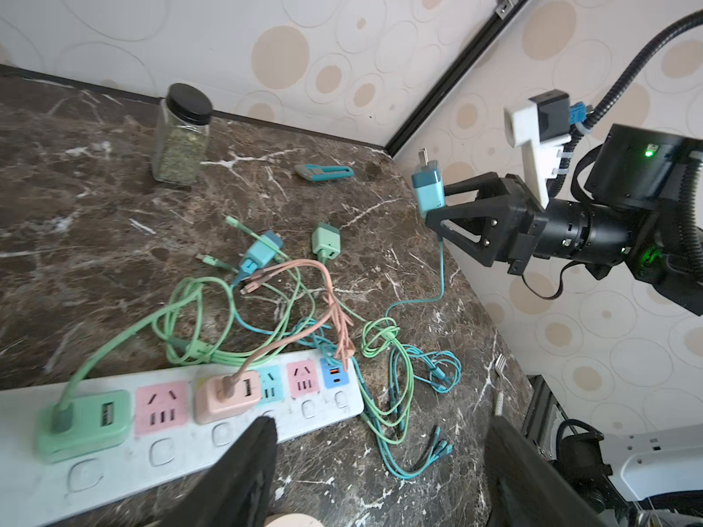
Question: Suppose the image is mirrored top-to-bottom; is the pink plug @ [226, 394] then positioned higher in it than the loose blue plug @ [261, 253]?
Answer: yes

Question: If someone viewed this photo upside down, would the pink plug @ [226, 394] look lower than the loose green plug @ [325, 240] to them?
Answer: no

